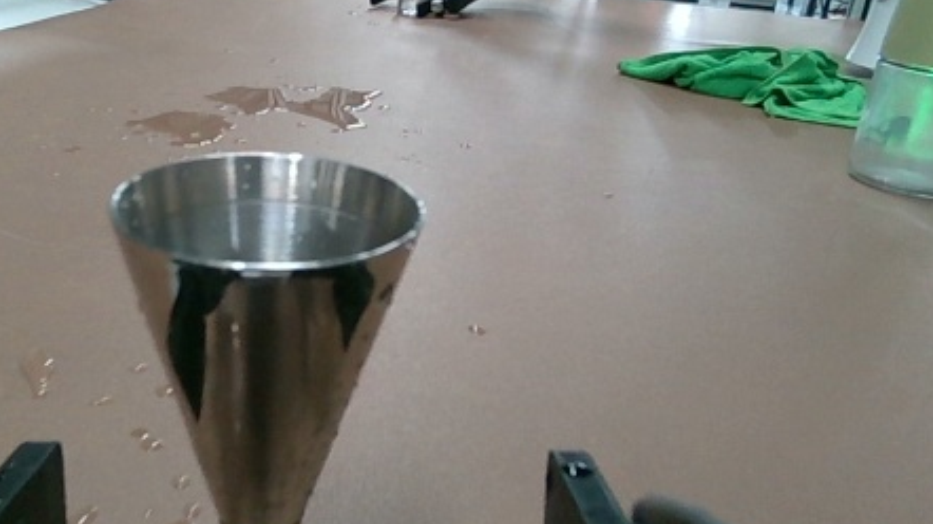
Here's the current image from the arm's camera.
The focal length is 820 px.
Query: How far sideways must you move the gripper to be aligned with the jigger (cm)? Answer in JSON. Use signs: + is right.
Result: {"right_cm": -0.6}
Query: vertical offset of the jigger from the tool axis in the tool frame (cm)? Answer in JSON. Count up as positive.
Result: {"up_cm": 5.2}
